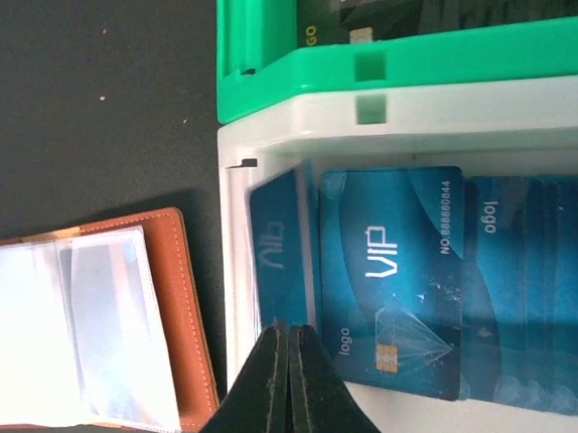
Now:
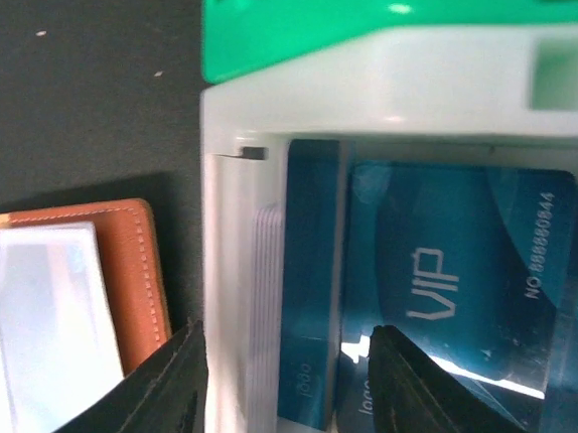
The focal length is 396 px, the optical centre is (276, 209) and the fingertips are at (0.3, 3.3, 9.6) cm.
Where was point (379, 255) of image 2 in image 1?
[339, 233]
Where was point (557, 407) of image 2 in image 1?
[472, 331]
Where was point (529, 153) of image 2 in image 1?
[433, 158]
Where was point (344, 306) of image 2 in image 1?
[319, 272]
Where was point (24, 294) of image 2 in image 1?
[91, 283]
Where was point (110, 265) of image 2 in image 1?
[154, 257]
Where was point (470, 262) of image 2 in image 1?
[403, 233]
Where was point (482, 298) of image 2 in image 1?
[412, 258]
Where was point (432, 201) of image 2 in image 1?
[373, 193]
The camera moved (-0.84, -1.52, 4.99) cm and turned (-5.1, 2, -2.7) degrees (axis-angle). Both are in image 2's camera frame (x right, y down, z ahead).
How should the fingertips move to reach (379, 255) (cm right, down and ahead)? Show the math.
Match in image 1: (339, 233)
Lens distortion: small
Without the rotation = (339, 233) rotated by (5.1, -2, 2.7) degrees = (324, 200)
Disparity in x = 324 − 379 = -55 px
Pixels from centre = 324 − 276 = 48 px
Depth = (focal length × move right − pixels from centre × move ahead) ÷ disparity = (396 × (-0.84) − 48 × 4.99) ÷ (-55) = (-332.64 − 239.52) ÷ (-55) = -572.16 ÷ (-55) = 10.4 cm
Right of the camera = (x − centre x) × depth ÷ focal length = (379 − 276) × 10.4 ÷ 396 = 2.7 cm
Down from the camera = (y − centre y) × depth ÷ focal length = (255 − 209) × 10.4 ÷ 396 = 1.2 cm
Offset = (right, down, depth) − fingertips = (2.7, 1.2, 10.4) − (0.3, 3.3, 9.6) = (2.4, -2.1, 0.8) cm
Is that point where the fingertips would close? no
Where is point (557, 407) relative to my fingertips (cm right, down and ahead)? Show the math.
Match in image 1: (472, 331)
Lens distortion: small
Without the rotation = (472, 331) rotated by (5.1, -2, 2.7) degrees = (446, 300)
Disparity in x = 446 − 557 = -111 px
Pixels from centre = 446 − 276 = 170 px
Depth = (focal length × move right − pixels from centre × move ahead) ÷ disparity = (396 × (-0.84) − 170 × 4.99) ÷ (-111) = (-332.64 − 848.3) ÷ (-111) = -1180.94 ÷ (-111) = 10.6 cm
Right of the camera = (x − centre x) × depth ÷ focal length = (557 − 276) × 10.6 ÷ 396 = 7.5 cm
Down from the camera = (y − centre y) × depth ÷ focal length = (407 − 209) × 10.6 ÷ 396 = 5.3 cm
Offset = (right, down, depth) − fingertips = (7.5, 5.3, 10.6) − (0.3, 3.3, 9.6) = (7.2, 2.0, 1.0) cm
Is that point where the fingertips would close? no
